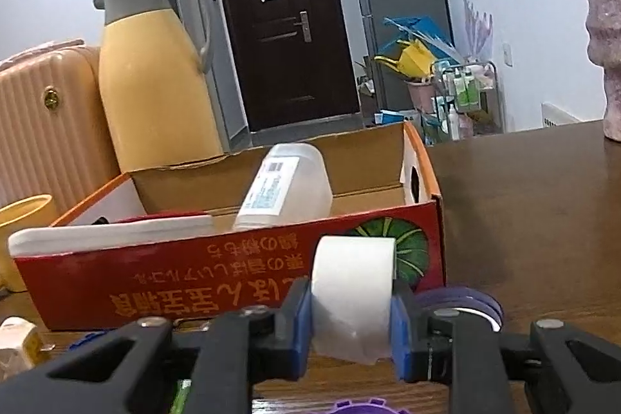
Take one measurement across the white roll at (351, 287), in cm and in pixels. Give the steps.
Real size ≈ 3.7 cm
Edge pixels: (348, 360), (354, 236)
Size in pixels = √((354 − 348)² + (360 − 236)²) = 124 px
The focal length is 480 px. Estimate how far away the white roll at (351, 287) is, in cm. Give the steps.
Depth = focal length × real size / size in pixels = 480 × 3.7 / 124 = 14.3 cm
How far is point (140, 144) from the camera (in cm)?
54.2
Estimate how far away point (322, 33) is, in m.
4.64
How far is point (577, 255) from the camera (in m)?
0.32
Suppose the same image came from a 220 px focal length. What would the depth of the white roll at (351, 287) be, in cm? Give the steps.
Depth = focal length × real size / size in pixels = 220 × 3.7 / 124 = 6.6 cm
